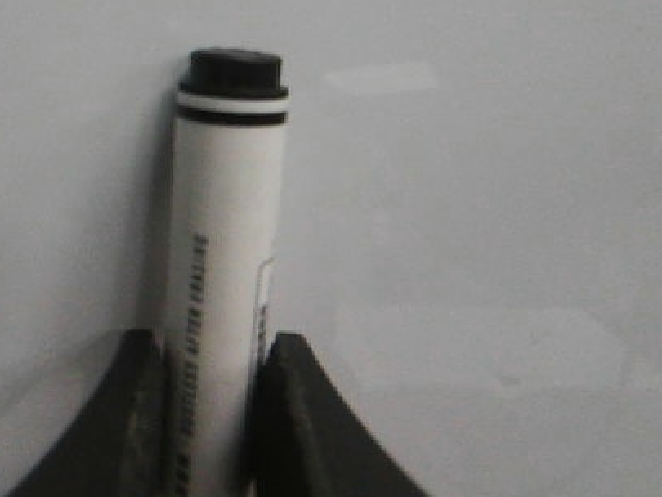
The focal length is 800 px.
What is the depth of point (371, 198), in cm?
12.4
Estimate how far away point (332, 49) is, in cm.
11.6
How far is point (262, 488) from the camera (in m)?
0.100
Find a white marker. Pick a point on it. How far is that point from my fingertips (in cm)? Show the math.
Where the fingertips would meet: pixel (212, 391), depth: about 11.6 cm
White marker: pixel (231, 125), depth: about 9.3 cm
Forward = object depth - fingertip depth = 9.3 - 11.6 = -2.3 cm
Right of the fingertips: about 0.2 cm
Down from the fingertips: about -3.7 cm
Distance = sqrt(forward^2 + right^2 + down^2) = sqrt((-2.3)^2 + 0.2^2 + (-3.7)^2) = 4.4 cm
